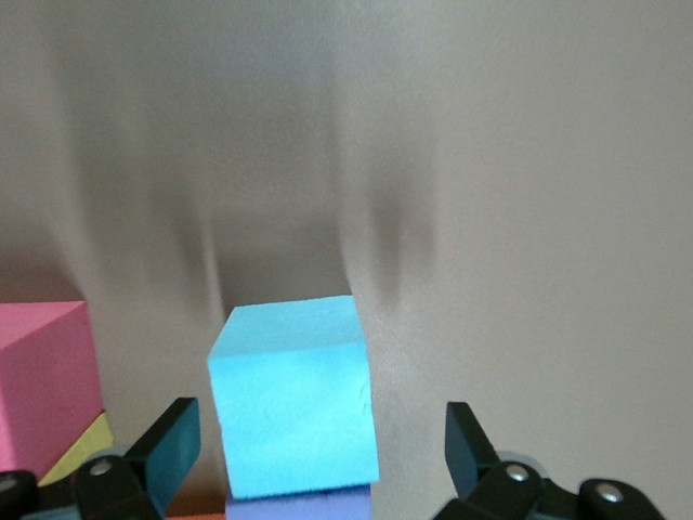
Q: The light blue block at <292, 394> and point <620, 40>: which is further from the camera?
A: point <620, 40>
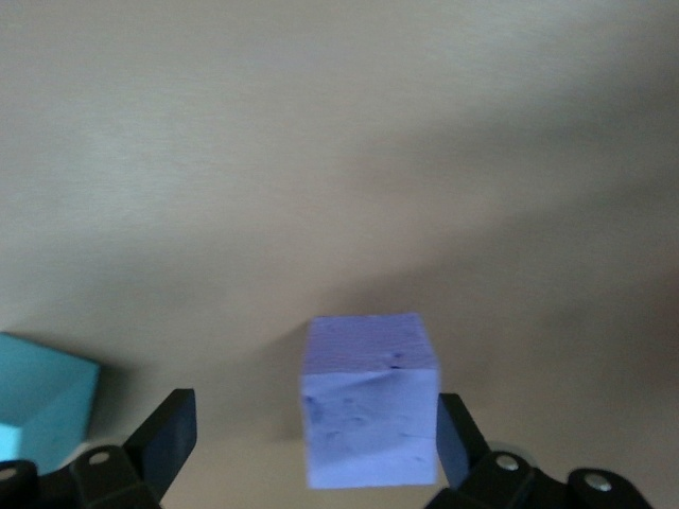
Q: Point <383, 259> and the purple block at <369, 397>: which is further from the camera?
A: point <383, 259>
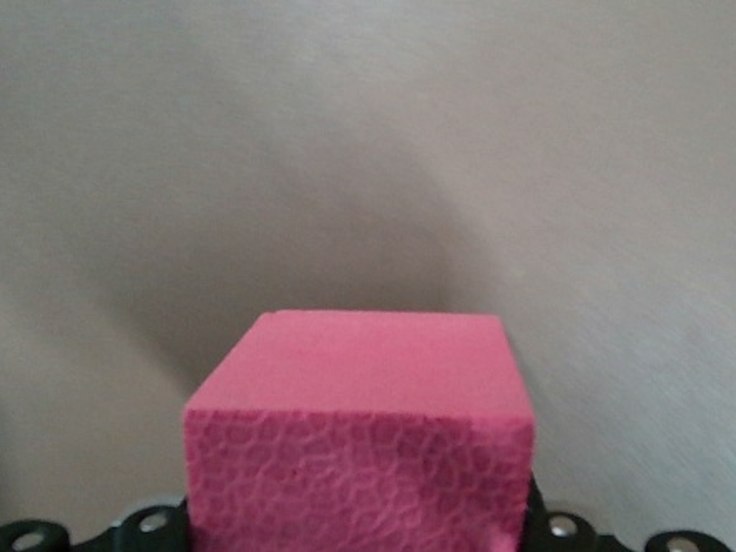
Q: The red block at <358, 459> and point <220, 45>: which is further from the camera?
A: point <220, 45>
